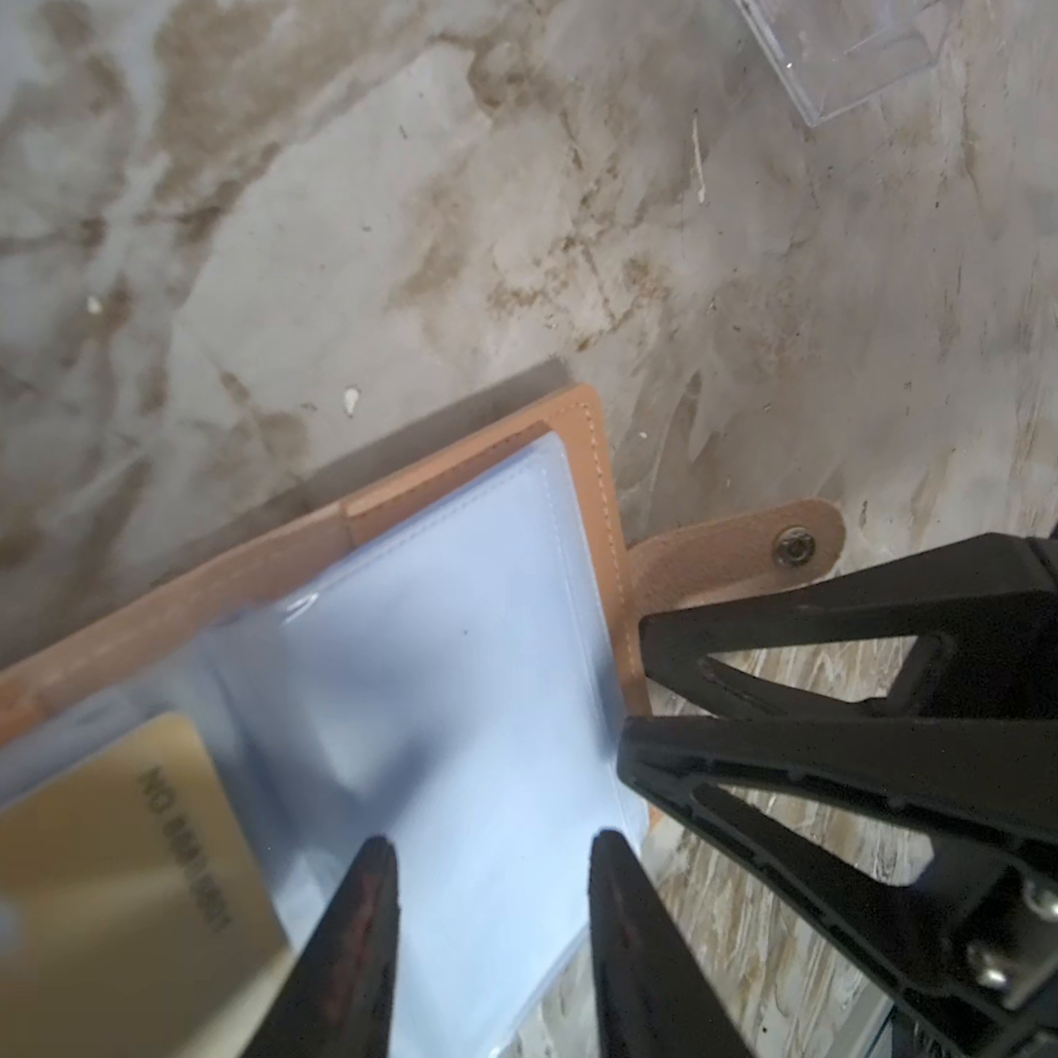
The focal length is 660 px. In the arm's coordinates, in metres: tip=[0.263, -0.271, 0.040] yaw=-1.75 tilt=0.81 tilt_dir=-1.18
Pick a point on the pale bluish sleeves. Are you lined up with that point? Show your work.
Pale bluish sleeves: at (461, 658)
Where the gripper would land if it went straight down: (423, 819)
Gap right in the picture ≈ 0.009 m
Gap up in the picture ≈ 0.023 m
Picture right, in the arm's axes = (cos(yaw), sin(yaw)) = (cos(-1.75), sin(-1.75)) = (-0.178, -0.984)
Picture up, in the arm's axes = (-sin(yaw), cos(yaw)) = (0.984, -0.178)
Move = gap right × picture right + gap up × picture up = 0.009 × (-0.178, -0.984) + 0.023 × (0.984, -0.178) = (0.021, -0.013) m
New position = tip + move = (0.263, -0.271) + (0.021, -0.013) = (0.284, -0.284) m
Distance to move = √(0.021² + (-0.013)²) = 0.025 m
Lined up (within 0.02 m)? 0.025 ≥ 0.02, so no
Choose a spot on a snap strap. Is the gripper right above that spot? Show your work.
Snap strap: at (784, 546)
Where the gripper would land if it went straight down: (423, 819)
Gap right in the picture ≈ 0.090 m
Gap up in the picture ≈ 0.036 m
Picture right, in the arm's axes = (cos(yaw), sin(yaw)) = (cos(-1.75), sin(-1.75)) = (-0.178, -0.984)
Picture up, in the arm's axes = (-sin(yaw), cos(yaw)) = (0.984, -0.178)
Move = gap right × picture right + gap up × picture up = 0.090 × (-0.178, -0.984) + 0.036 × (0.984, -0.178) = (0.019, -0.095) m
New position = tip + move = (0.263, -0.271) + (0.019, -0.095) = (0.282, -0.366) m
Distance to move = √(0.019² + (-0.095)²) = 0.097 m
Lined up (within 0.02 m)? 0.097 ≥ 0.02, so no
